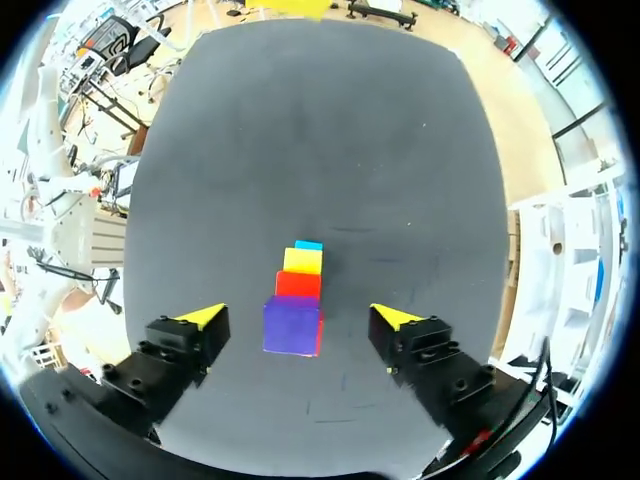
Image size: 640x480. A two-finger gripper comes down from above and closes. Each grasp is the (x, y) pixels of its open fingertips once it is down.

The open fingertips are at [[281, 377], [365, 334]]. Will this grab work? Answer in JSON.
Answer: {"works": false, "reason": "misses"}

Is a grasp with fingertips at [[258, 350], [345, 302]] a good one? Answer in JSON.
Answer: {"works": true}

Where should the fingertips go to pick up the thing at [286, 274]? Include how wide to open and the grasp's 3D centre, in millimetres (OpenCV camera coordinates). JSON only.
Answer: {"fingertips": [[258, 302], [334, 311]], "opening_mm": 60, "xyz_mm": [-8, 59, 159]}

